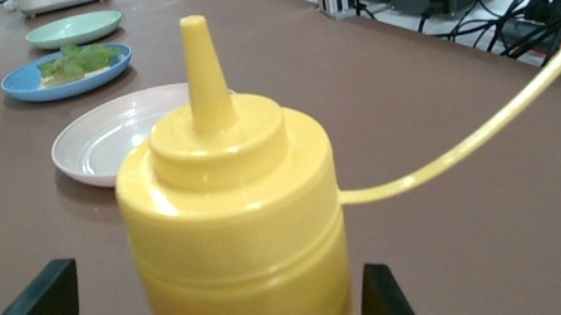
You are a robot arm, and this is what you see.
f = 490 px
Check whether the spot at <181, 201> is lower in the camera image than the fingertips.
No.

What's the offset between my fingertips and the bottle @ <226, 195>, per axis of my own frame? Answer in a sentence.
Shift 0.003 metres right, 0.043 metres up and 0.047 metres back.

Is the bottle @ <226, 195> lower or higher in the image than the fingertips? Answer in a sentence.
The bottle @ <226, 195> is higher in the image.

